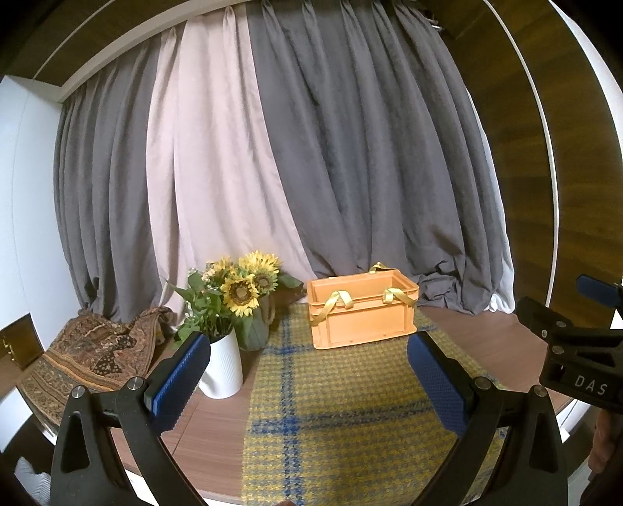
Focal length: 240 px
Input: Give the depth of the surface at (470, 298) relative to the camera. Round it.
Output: 65cm.
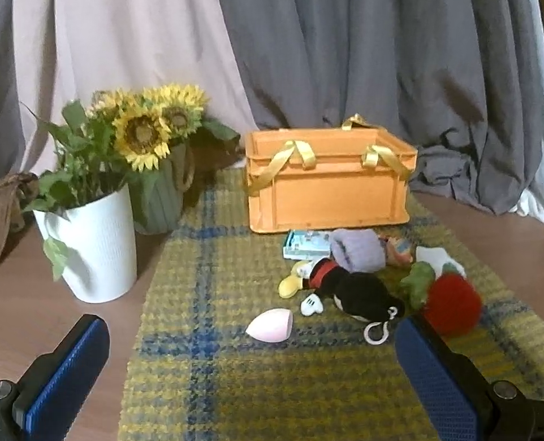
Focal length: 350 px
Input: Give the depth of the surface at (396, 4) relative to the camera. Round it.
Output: 63cm.
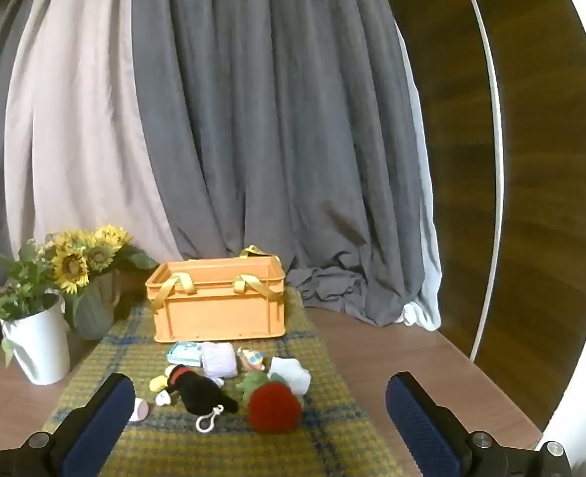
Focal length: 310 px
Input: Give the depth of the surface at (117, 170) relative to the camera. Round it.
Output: 68cm.
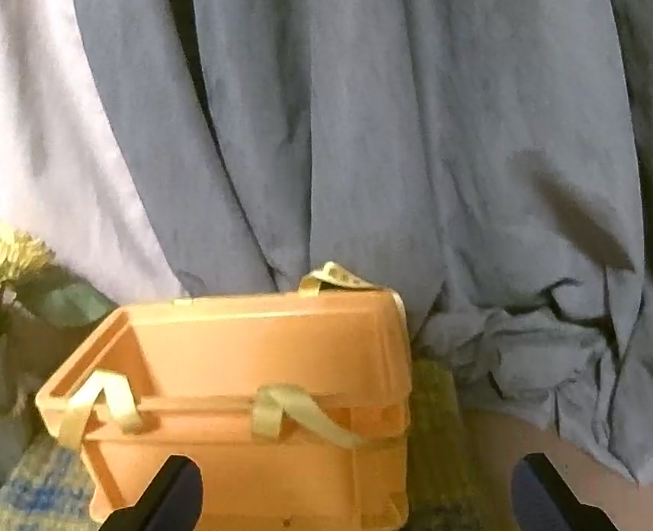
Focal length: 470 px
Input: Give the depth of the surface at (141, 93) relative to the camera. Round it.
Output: 41cm.
